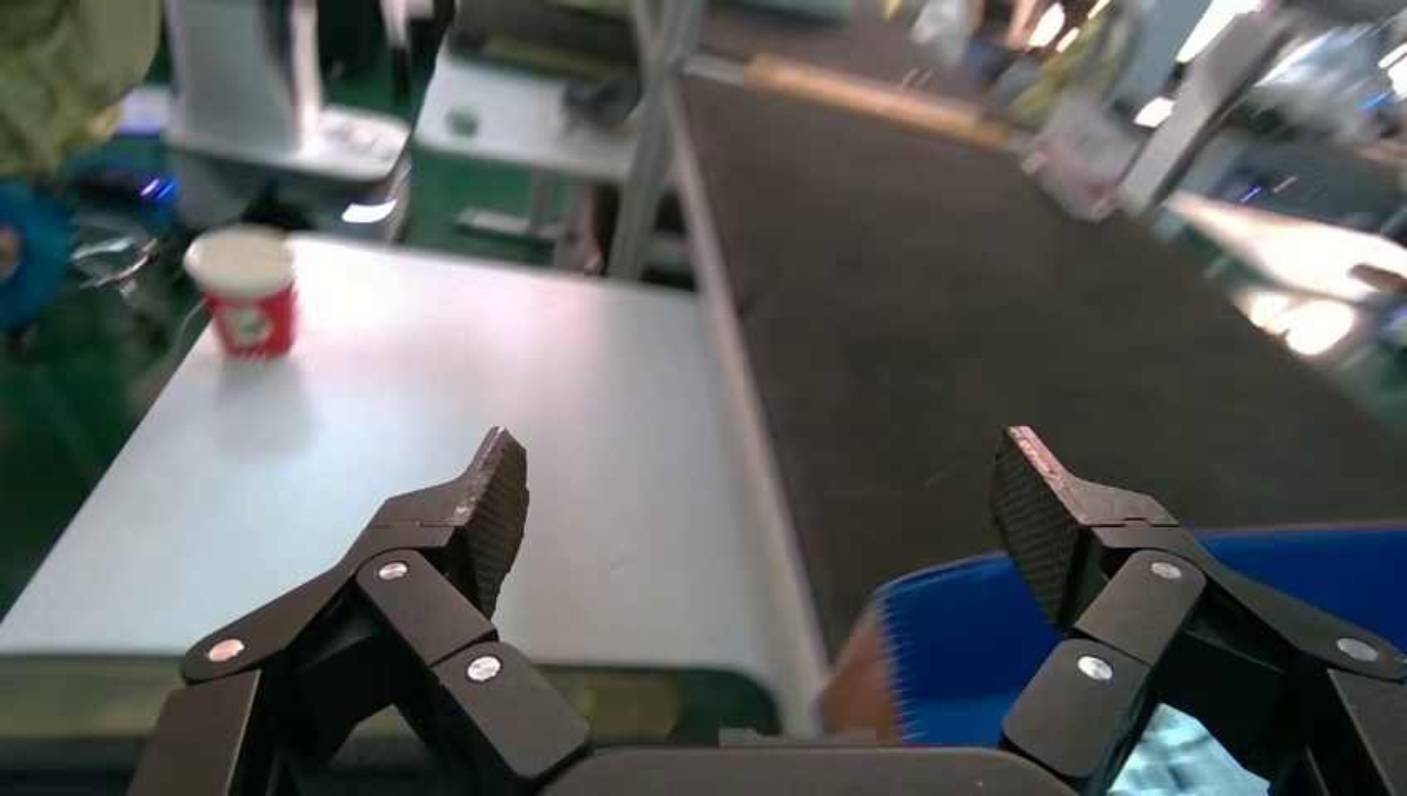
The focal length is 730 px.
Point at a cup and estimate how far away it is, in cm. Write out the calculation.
Position in the image: (243, 291)
Opposite edges: (235, 228), (248, 356)
Size in pixels = sqrt((248 - 235)**2 + (356 - 228)**2) = 129 px
Real size ~ 11.8 cm
Depth = focal length * real size / size in pixels = 730 * 11.8 / 129 = 66.8 cm
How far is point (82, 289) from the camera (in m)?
1.66
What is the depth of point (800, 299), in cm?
57.9
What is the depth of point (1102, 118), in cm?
94.3
